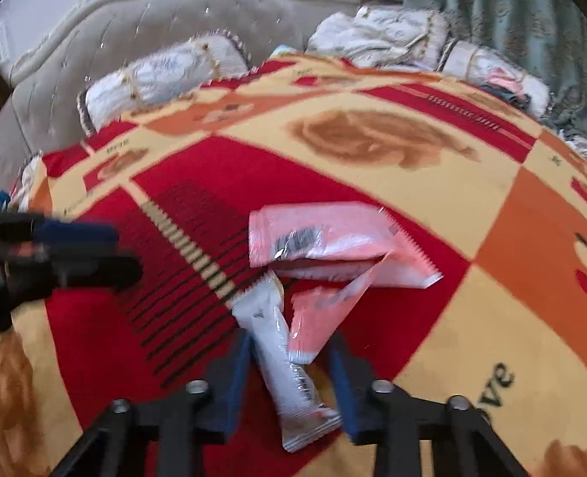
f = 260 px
<question>Need the closer of the spot at (x=424, y=354) and the spot at (x=169, y=115) to the camera.</question>
<answer>The spot at (x=424, y=354).</answer>
<question>Please estimate how far the spot at (x=429, y=163) lies from the spot at (x=169, y=115). No need to be exact.</question>
<answer>565 mm.</answer>
<question>How far is it from the spot at (x=176, y=220) over to the spot at (x=424, y=354)? No need to be exact.</question>
<answer>193 mm.</answer>
<question>Depth reading at the spot at (x=176, y=220)? No need to be exact.</question>
<answer>193 mm.</answer>
<question>Which of the spot at (x=156, y=185) and the spot at (x=423, y=436) is the camera farther from?</question>
<answer>The spot at (x=156, y=185).</answer>
<question>The spot at (x=446, y=328) is how far from the camera? No need to be exact.</question>
<answer>122 mm.</answer>
<question>Find the distance between the spot at (x=156, y=185) and the spot at (x=423, y=436). No need to be exact.</question>
<answer>276 mm.</answer>
